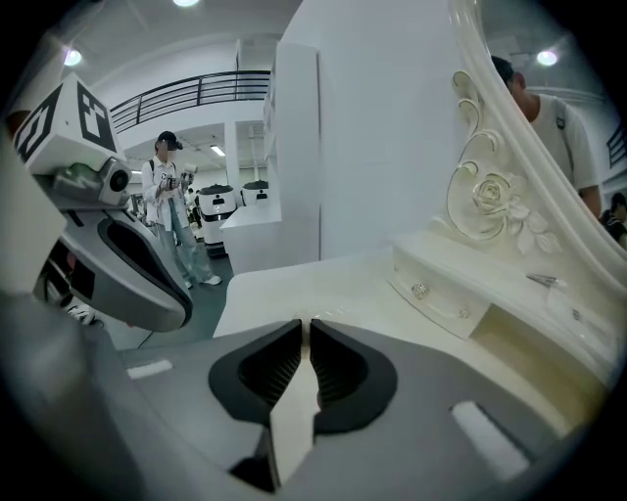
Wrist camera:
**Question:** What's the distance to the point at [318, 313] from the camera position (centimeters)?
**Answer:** 21 cm

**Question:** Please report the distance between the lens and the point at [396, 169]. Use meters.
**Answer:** 0.36 m

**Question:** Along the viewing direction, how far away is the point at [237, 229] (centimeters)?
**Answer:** 80 cm

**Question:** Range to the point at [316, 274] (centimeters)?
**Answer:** 31 cm

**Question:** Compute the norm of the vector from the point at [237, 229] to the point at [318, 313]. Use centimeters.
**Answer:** 77 cm

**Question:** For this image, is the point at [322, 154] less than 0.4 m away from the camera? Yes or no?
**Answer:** no

